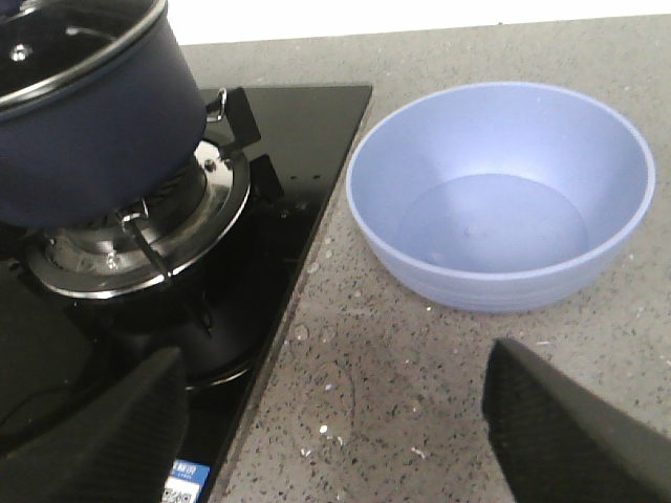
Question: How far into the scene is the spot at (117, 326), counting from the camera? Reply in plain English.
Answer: About 12.9 in from the camera.

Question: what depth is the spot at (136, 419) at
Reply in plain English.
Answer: 3.4 in from the camera.

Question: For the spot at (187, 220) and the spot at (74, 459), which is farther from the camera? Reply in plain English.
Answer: The spot at (187, 220) is further.

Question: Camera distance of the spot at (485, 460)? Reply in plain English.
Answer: That's 9.3 in.

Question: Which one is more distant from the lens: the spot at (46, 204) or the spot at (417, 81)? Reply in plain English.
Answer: My answer is the spot at (417, 81).

